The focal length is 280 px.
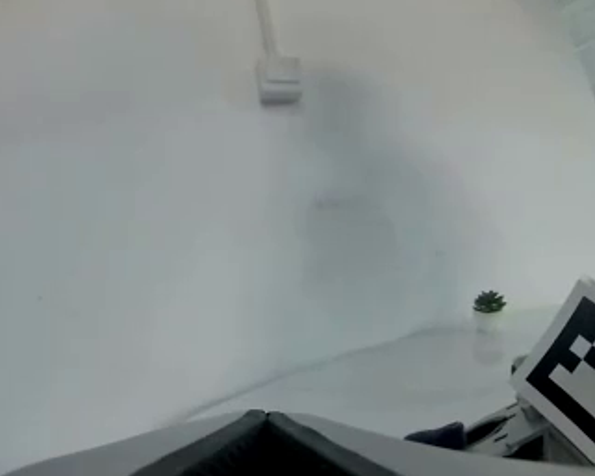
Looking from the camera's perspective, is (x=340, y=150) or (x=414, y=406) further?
(x=340, y=150)

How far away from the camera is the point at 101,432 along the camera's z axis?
0.38 metres

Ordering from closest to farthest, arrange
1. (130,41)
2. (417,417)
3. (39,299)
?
1. (417,417)
2. (39,299)
3. (130,41)

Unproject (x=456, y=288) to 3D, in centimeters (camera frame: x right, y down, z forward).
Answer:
(40.3, 11.7, 65.9)

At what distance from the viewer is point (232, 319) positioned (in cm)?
48.7

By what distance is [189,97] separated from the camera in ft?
1.66

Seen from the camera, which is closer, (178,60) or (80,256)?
(80,256)

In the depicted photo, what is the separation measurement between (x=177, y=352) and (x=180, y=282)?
0.434 ft

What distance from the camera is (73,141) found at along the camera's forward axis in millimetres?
429

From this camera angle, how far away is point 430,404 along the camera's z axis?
13.34 inches

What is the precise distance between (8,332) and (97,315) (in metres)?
0.21

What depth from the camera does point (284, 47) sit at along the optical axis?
57.5cm

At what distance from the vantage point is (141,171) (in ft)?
1.53

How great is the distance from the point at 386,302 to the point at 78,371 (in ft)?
2.11

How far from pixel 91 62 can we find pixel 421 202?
786mm

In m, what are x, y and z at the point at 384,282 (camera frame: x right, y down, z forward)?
(0.189, 0.093, 0.592)

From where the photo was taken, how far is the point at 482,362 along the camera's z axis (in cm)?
43.2

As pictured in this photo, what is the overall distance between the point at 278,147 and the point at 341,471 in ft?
1.80

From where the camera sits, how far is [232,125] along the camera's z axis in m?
0.53

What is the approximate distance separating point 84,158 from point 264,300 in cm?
44.1

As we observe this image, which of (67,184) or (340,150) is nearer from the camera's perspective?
(67,184)

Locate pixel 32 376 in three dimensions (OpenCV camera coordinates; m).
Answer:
(-0.508, 0.257, 0.354)

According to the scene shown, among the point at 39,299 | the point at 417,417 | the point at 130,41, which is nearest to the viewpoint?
the point at 417,417
